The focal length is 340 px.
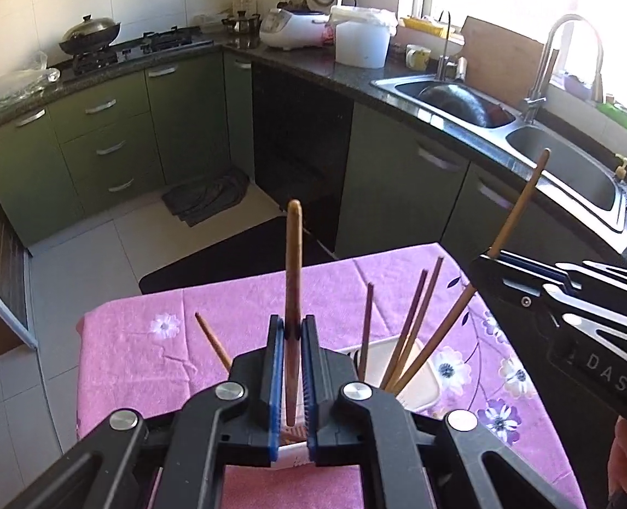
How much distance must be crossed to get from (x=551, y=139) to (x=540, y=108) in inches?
6.98

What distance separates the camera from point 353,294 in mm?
478

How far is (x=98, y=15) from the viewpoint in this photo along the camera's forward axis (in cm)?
120.6

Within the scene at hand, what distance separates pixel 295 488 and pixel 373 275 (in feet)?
1.054

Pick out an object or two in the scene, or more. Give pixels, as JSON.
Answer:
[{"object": "wooden chopstick", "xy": [294, 268]}]

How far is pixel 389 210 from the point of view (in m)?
1.029

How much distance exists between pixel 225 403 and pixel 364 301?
40.9cm

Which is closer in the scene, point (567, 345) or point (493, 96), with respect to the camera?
point (567, 345)

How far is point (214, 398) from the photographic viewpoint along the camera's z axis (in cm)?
7.6

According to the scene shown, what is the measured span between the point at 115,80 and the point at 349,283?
136.5 centimetres

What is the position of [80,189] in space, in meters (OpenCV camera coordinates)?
(-1.139, -0.315, 1.345)

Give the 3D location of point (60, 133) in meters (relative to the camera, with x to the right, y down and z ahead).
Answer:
(-1.108, -0.533, 1.103)

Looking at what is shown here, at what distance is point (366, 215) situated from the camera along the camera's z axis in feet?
3.711

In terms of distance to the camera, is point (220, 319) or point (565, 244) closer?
point (220, 319)

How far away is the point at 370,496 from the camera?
56 mm

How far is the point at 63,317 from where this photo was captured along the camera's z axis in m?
1.149

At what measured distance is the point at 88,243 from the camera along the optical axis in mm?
1454

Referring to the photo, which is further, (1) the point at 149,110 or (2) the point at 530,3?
(1) the point at 149,110
